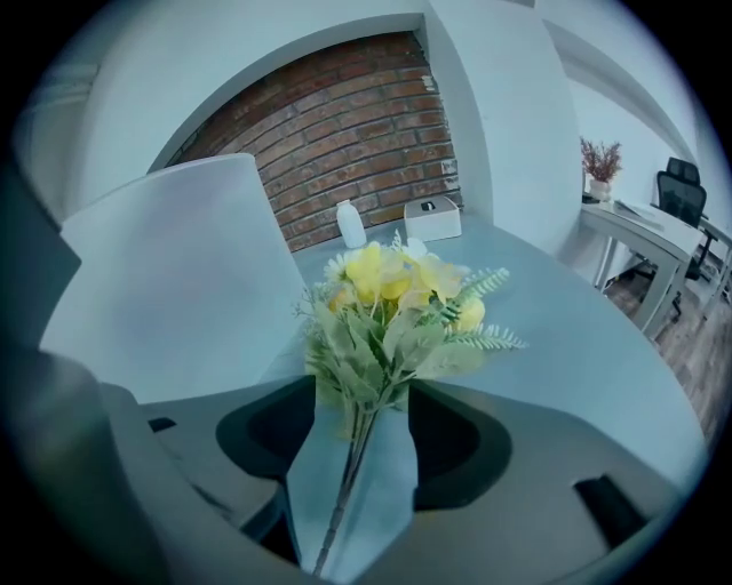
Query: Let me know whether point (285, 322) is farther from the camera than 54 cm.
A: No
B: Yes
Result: A
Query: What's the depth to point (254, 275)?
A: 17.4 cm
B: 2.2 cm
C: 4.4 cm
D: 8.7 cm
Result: A
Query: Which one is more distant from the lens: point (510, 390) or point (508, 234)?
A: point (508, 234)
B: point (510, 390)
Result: A
